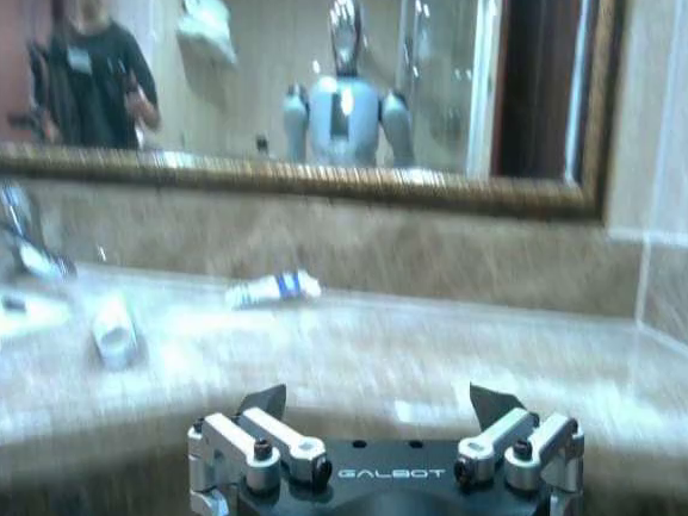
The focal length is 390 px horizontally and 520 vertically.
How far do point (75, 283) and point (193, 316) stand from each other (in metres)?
0.30

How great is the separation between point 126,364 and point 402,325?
1.142 feet

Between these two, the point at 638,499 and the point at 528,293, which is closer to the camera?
the point at 638,499

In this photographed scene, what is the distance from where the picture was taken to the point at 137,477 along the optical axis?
1.151 feet

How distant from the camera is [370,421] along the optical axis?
366 millimetres

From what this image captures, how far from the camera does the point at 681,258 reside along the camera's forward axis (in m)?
0.57

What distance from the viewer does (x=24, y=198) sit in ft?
2.36

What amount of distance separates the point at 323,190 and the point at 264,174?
114 millimetres

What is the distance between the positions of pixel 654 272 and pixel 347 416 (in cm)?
58.8

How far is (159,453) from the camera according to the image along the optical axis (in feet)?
1.16

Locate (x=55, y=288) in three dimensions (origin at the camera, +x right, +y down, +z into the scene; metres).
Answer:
(-0.505, 0.041, 0.692)

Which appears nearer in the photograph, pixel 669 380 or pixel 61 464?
pixel 61 464

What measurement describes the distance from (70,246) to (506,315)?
0.85m

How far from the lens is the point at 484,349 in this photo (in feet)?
1.63

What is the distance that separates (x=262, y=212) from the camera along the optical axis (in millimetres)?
751

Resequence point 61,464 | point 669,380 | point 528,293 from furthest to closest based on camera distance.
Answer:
1. point 528,293
2. point 669,380
3. point 61,464

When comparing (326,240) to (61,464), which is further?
(326,240)

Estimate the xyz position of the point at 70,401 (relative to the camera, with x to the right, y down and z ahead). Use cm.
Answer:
(-22.8, 9.0, 32.8)

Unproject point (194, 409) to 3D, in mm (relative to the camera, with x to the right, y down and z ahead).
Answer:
(-138, 105, 360)

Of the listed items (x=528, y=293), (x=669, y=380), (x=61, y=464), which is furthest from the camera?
(x=528, y=293)

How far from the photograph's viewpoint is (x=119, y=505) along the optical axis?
351mm

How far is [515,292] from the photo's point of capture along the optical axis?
68.4 centimetres

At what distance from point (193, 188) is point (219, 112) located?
0.14 meters
